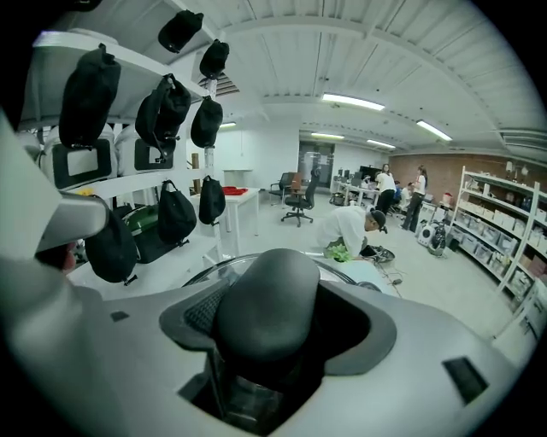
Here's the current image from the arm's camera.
Input: Who is nearer to the camera, the spot at (347,218) or the spot at (274,210)?
Output: The spot at (347,218)
Input: Determine the distance from the spot at (358,188) to the spot at (352,153). A rough figure will do.
Output: 2.2 m
Input: Camera-to-spot at (358,188) range? A rough figure will do.
Output: 3.3 m
Input: Would you say the spot at (337,151) sits under 10 m away from the camera?
Output: Yep
